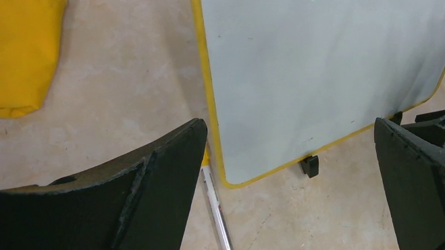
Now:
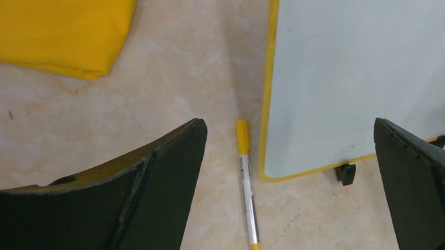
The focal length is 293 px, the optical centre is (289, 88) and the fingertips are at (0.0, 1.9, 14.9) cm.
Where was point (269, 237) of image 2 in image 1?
[243, 243]
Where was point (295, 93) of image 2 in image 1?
[241, 97]
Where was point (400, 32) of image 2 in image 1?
[336, 22]
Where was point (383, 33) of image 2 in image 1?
[319, 25]
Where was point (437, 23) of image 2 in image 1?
[371, 8]
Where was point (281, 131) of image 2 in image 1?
[235, 136]
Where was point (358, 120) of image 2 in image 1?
[315, 113]
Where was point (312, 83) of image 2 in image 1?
[257, 84]
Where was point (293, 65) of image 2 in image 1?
[232, 70]
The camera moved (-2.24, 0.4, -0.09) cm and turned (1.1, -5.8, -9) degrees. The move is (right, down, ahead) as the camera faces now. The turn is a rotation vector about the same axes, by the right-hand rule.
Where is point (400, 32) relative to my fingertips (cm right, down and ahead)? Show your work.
Match in image 1: (336, 22)
Lens distortion: small
With the camera's turn undone = (336, 22) rotated by (-1.1, 5.8, 9) degrees = (376, 37)
Shift in x = 376 - 400 = -24 px
Pixels from centre = 376 - 289 = 87 px
Depth = (focal length * move right - pixels from centre * move ahead) / shift = (293 * (-2.24) - 87 * (-0.09)) / (-24) = (-656.32 - (-7.83)) / (-24) = -648.49 / (-24) = 27.0 cm
Right of the camera = (x - centre x) * depth / focal length = (400 - 289) * 27.0 / 293 = 10.2 cm
Down from the camera = (y - centre y) * depth / focal length = (32 - 88) * 27.0 / 293 = -5.2 cm
Offset = (right, down, depth) - fingertips = (10.2, -5.2, 27.0) - (0.0, 1.9, 14.9) = (10.2, -7.1, 12.1) cm
Between the fingers? no
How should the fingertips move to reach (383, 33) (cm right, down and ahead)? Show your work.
Match in image 1: (319, 25)
Lens distortion: small
With the camera's turn undone = (319, 25) rotated by (-1.1, 5.8, 9) degrees = (358, 38)
Shift in x = 358 - 383 = -25 px
Pixels from centre = 358 - 289 = 69 px
Depth = (focal length * move right - pixels from centre * move ahead) / shift = (293 * (-2.24) - 69 * (-0.09)) / (-25) = (-656.32 - (-6.21)) / (-25) = -650.11 / (-25) = 26.0 cm
Right of the camera = (x - centre x) * depth / focal length = (383 - 289) * 26.0 / 293 = 8.3 cm
Down from the camera = (y - centre y) * depth / focal length = (33 - 88) * 26.0 / 293 = -4.9 cm
Offset = (right, down, depth) - fingertips = (8.3, -4.9, 26.0) - (0.0, 1.9, 14.9) = (8.3, -6.8, 11.1) cm
Between the fingers? no
